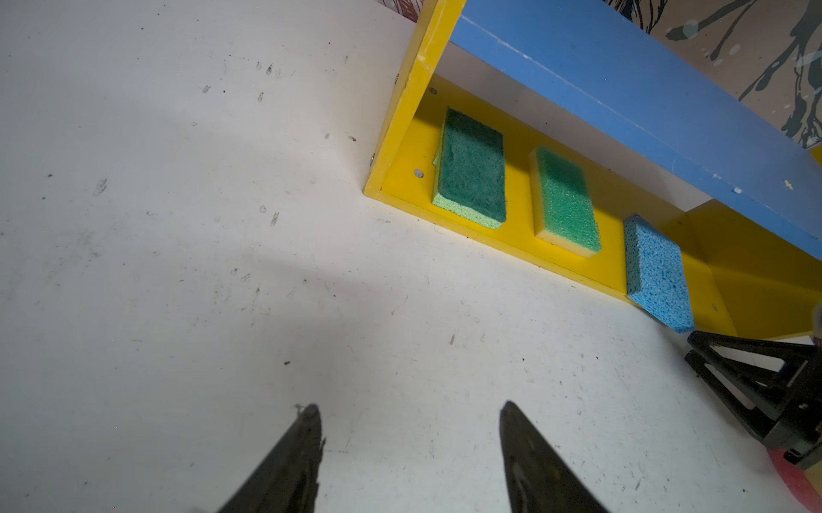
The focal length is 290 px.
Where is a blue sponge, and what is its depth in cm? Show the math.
Pixel: (657, 285)
Edges: (645, 220), (663, 323)
Span in the image = √((663 − 645)² + (323 − 220)²) = 105 px
Real span ≈ 12.3 cm
Distance from the camera = focal length × real span ÷ span in the image = 290 × 12.3 ÷ 105 = 34.0 cm
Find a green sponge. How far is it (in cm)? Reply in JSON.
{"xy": [469, 180], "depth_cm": 26.4}
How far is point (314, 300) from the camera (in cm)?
19.8
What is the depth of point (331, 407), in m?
0.174
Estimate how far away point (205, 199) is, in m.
0.198
